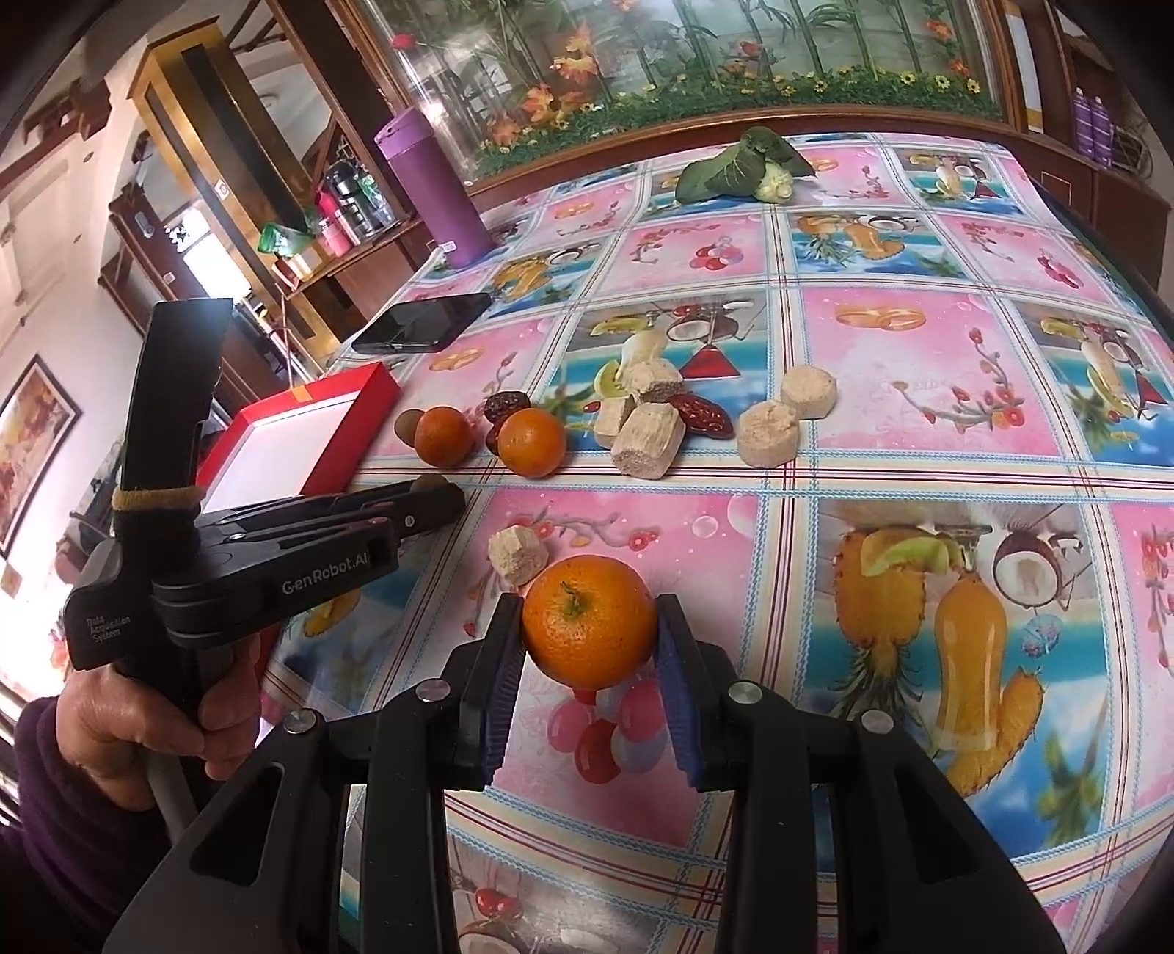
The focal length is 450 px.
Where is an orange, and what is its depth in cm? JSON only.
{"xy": [588, 610], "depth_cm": 10.1}
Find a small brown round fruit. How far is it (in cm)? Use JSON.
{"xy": [405, 425], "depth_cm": 24.9}
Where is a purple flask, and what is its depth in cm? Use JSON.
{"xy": [417, 160], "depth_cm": 38.1}
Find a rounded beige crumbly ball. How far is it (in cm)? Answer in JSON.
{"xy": [808, 389], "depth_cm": 16.3}
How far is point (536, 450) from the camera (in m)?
0.192
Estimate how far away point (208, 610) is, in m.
0.083
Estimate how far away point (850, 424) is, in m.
0.161
